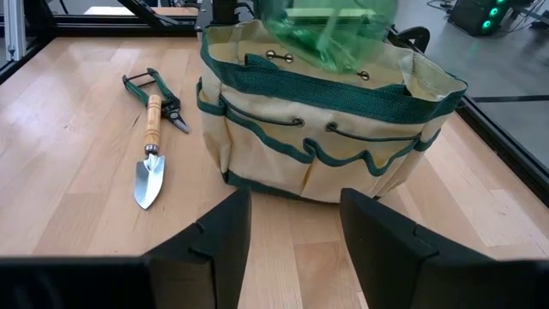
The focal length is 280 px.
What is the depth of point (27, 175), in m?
0.305
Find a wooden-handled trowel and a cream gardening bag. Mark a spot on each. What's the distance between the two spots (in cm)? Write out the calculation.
Wooden-handled trowel: pixel (149, 168), depth: about 31.3 cm
Cream gardening bag: pixel (313, 132), depth: about 20.6 cm
Gap in the image plane: about 17.3 cm
Depth gap = 31.3 - 20.6 = 10.7 cm
Distance = sqrt(gap in the image plane^2 + depth gap^2) = sqrt(17.3^2 + 10.7^2) = 20.3 cm
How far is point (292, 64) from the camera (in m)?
0.212
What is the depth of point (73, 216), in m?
0.271
